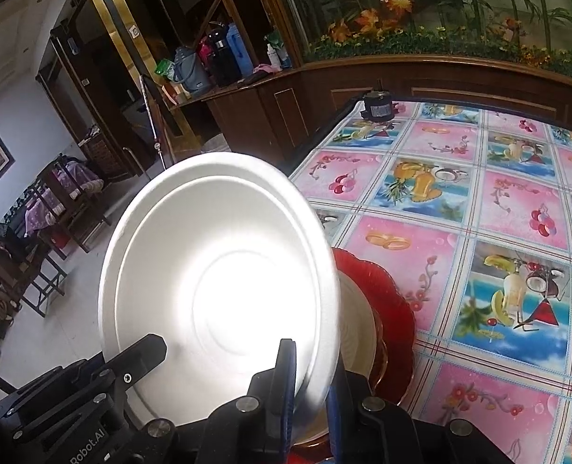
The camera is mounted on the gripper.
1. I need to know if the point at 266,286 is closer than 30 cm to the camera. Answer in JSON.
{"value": true}
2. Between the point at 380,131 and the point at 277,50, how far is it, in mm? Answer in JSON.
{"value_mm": 1151}
